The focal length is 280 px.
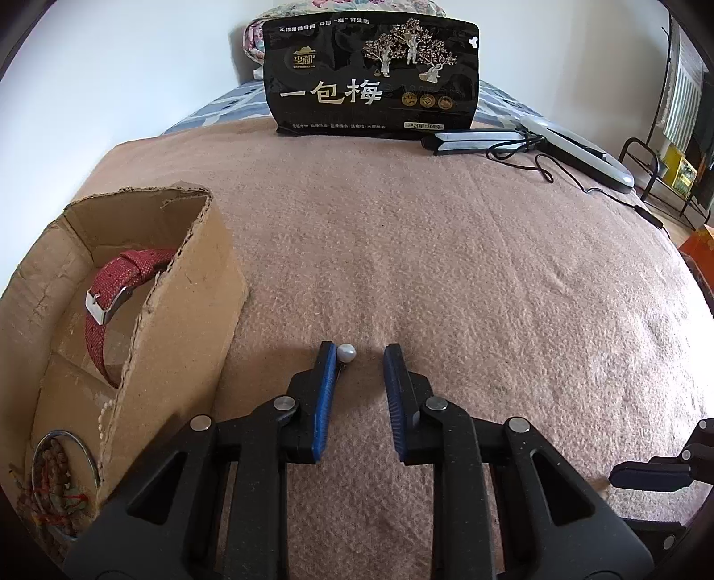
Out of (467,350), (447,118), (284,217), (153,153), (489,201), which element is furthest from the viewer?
(153,153)

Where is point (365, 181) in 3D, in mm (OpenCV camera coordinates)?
(6, -83, 218)

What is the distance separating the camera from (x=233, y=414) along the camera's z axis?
0.101m

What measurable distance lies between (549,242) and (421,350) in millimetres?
145

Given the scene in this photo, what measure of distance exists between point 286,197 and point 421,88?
0.190 m

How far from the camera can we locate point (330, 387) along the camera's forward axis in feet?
0.308

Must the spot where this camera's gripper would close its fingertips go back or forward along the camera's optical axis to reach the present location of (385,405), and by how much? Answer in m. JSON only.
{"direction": "back", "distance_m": 0.024}

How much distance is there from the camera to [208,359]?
9.7cm

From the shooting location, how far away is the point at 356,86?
0.241 metres

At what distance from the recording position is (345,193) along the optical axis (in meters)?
0.205

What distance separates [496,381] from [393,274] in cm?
8.0

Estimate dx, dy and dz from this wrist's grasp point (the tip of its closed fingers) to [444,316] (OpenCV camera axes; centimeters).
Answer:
(4.4, -1.7, 0.5)

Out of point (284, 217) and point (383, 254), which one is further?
point (284, 217)

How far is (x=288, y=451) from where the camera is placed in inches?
2.53

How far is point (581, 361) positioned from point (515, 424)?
9.5 centimetres

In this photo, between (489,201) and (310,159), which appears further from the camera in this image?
(310,159)

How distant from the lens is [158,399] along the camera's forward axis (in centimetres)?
6.1

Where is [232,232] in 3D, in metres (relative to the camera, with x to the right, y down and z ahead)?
(-0.087, -0.034, 0.176)

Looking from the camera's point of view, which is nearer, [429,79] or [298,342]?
[298,342]

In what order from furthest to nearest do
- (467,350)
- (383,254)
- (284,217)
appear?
(284,217), (383,254), (467,350)

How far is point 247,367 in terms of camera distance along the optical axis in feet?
0.381

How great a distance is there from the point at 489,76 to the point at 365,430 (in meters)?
1.627

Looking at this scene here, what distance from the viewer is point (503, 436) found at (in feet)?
0.210

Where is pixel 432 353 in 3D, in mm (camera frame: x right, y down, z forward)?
(35, 34, 122)

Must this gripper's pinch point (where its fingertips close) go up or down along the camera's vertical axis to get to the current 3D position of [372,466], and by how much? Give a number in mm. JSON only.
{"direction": "down", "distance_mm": 37}

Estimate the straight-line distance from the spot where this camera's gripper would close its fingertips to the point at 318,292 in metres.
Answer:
0.038

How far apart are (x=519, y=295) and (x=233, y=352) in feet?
0.527
